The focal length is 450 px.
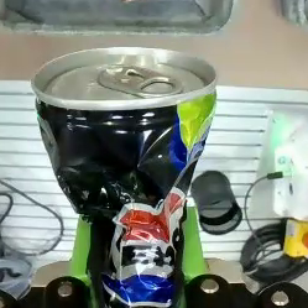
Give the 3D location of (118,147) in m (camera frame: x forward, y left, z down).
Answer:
(0.109, 0.009, -0.001)

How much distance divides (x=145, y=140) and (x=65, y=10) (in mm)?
488

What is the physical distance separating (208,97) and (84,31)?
1.345 ft

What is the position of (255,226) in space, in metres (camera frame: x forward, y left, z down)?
(0.950, -0.220, 0.159)

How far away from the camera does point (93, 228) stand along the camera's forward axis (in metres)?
0.126

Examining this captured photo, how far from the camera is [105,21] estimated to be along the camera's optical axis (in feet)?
1.809

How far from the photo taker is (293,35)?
60.1 centimetres

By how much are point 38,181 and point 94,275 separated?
74.8 centimetres

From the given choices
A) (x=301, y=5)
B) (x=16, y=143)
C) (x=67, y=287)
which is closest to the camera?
(x=67, y=287)

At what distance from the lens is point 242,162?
86.8 centimetres

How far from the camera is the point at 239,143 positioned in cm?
84.7

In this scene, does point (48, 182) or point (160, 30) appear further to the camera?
point (48, 182)

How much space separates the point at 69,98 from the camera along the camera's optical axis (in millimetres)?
107

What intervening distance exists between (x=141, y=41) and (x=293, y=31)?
21.7cm

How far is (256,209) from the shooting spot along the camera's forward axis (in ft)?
3.017

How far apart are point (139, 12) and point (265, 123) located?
0.375 meters

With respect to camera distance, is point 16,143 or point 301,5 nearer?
point 301,5

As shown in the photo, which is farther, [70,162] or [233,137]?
[233,137]

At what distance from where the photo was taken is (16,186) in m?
0.842

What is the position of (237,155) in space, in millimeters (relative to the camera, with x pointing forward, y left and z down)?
(859, -160, 4)

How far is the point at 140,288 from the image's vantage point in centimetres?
12.7

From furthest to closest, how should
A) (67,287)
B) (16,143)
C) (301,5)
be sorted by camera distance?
1. (16,143)
2. (301,5)
3. (67,287)

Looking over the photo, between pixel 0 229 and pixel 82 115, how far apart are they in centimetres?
86.7
